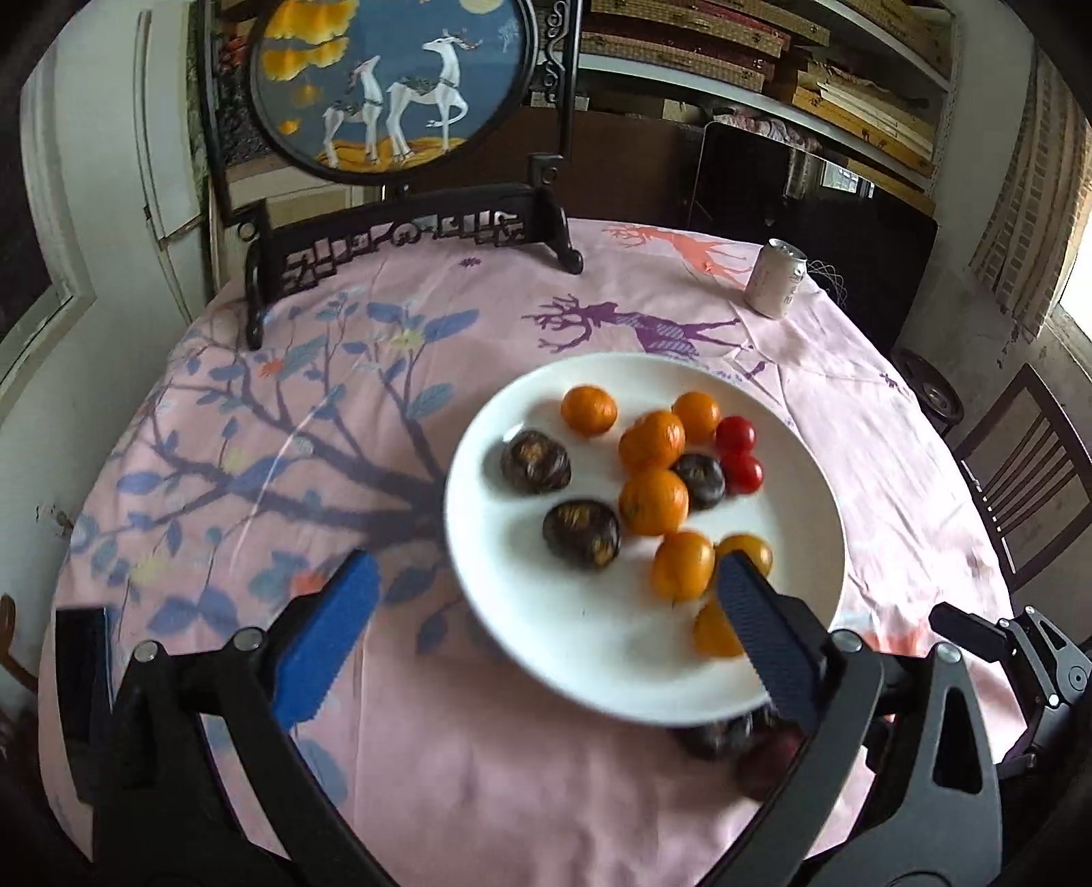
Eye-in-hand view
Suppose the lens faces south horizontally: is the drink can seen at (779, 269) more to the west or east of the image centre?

West

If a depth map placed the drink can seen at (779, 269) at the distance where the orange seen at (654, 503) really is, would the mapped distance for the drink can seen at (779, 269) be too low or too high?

Too low

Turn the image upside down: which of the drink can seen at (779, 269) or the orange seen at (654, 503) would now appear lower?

The drink can

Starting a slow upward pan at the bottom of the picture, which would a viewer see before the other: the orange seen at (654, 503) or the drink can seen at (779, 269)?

The orange

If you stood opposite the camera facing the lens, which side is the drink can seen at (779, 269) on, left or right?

Left

